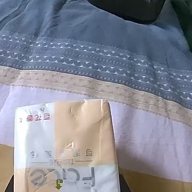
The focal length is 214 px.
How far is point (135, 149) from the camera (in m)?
0.15
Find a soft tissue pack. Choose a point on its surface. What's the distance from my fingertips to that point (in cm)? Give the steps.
Where the fingertips would meet: pixel (69, 184), depth ≈ 12.9 cm
Soft tissue pack: pixel (64, 165), depth ≈ 9.5 cm
Forward = object depth − fingertip depth = 9.5 − 12.9 = -3.4 cm
Right of the fingertips ≈ -0.3 cm
Down from the fingertips ≈ -1.9 cm
Total distance = √(forward² + right² + down²) = √((-3.4)² + (-0.3)² + (-1.9)²) = 3.9 cm
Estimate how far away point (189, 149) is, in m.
0.15
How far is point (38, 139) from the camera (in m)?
0.10
